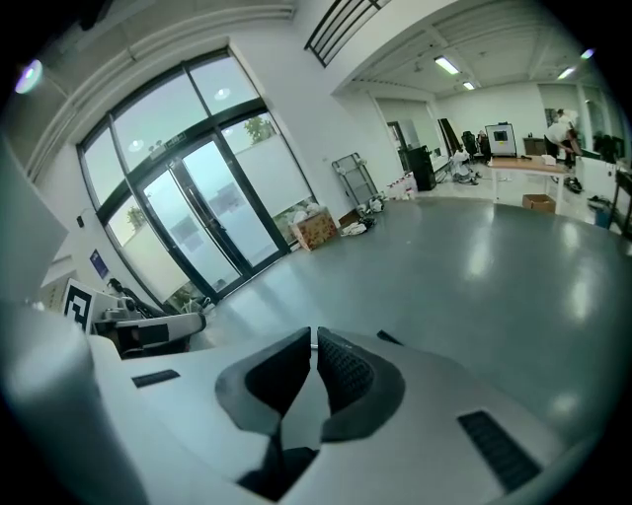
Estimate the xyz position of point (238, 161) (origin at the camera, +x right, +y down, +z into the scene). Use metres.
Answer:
(-1.166, -1.454, 1.919)

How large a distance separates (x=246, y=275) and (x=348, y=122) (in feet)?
10.739

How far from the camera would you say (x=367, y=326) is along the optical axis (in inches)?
34.83

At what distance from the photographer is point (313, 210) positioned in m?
2.184

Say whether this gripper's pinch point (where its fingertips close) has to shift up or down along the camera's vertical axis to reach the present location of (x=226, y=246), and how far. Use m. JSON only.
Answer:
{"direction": "up", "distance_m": 0.207}

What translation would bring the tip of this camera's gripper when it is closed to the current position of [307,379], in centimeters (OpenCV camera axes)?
(-3.5, 69.0, 64.2)

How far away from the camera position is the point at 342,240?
7.009 feet

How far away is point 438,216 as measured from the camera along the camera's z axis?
149.0cm

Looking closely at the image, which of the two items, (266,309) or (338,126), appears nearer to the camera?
(266,309)

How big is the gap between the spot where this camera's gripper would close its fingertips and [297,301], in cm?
138.6

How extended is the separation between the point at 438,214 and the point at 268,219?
242.3 cm

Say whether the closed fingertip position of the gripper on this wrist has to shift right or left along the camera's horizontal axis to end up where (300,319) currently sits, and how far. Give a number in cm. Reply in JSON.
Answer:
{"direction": "left", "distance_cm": 11.2}

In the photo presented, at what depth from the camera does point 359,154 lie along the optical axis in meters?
2.403

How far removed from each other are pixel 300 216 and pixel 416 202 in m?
1.885

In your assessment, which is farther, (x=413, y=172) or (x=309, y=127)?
(x=413, y=172)

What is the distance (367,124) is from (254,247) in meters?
3.219

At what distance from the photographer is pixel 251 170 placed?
80.17 inches

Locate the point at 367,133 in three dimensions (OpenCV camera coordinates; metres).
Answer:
(1.048, -2.419, 2.370)

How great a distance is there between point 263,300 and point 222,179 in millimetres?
1853

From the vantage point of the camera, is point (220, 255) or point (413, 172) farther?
point (413, 172)

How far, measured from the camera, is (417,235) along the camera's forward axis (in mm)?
1420

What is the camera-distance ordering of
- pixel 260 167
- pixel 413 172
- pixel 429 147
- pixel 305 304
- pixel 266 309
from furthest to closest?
pixel 429 147
pixel 413 172
pixel 260 167
pixel 266 309
pixel 305 304

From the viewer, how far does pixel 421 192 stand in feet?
9.466

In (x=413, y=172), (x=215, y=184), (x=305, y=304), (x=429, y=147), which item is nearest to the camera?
(x=305, y=304)

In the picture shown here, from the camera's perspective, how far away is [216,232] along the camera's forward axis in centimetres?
202.1

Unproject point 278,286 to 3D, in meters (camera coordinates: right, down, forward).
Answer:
(-0.447, 0.384, 1.821)

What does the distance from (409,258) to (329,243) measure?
1228mm
